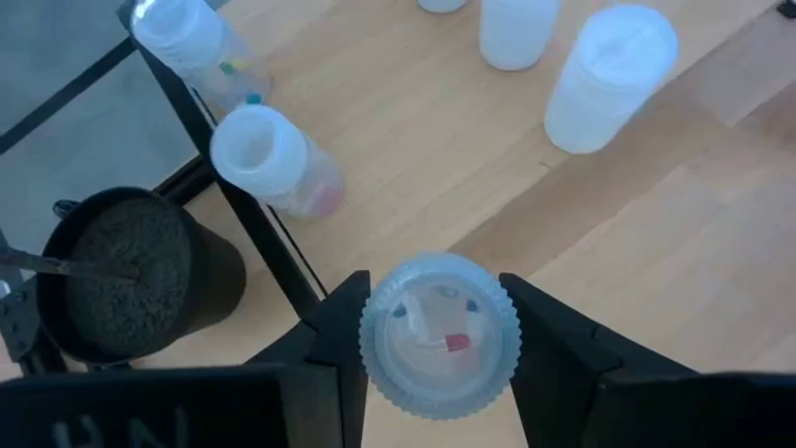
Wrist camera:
> If a line-scan sensor read this frame column by column starting from the left edge, which would it capture first, the white-capped bottle at pixel (518, 20) or the white cap at pixel (258, 143)?
the white cap
> For the longest reach from an image edge to the white cap at pixel (258, 143), should the arm enter from the right or left edge?
right
> In photo terms, if a rope tied to the white-capped bottle at pixel (518, 20) is pulled leftwards, does the white-capped bottle at pixel (518, 20) move toward the centre or away from the centre?
toward the centre
